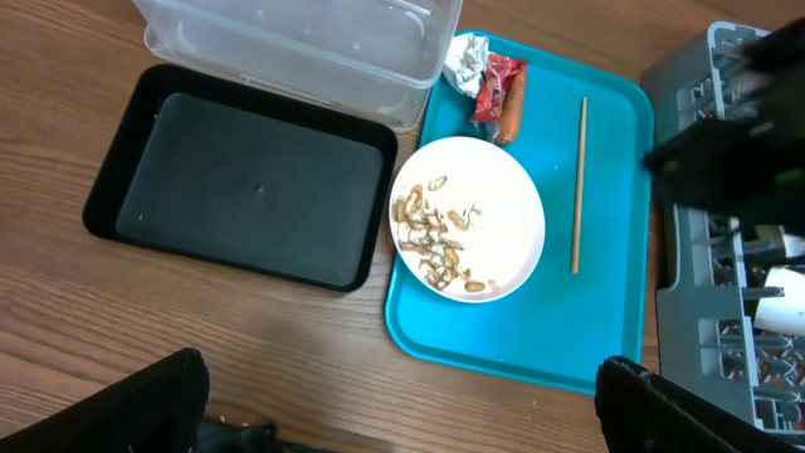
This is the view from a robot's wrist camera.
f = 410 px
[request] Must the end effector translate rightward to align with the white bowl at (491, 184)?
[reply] Yes
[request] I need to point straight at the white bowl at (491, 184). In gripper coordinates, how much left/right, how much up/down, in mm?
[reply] Move the gripper 101 mm right and 92 mm down.
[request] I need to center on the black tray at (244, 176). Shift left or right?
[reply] Left for the black tray at (244, 176).
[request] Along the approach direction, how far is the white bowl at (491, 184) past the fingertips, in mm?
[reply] 380 mm from the fingertips.
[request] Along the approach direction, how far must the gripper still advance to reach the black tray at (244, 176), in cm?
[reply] Something like 34.9 cm.
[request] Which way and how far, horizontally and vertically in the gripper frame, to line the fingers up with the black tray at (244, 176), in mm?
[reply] To center the black tray at (244, 176) on the tool axis, the gripper moves 172 mm left and 72 mm down.
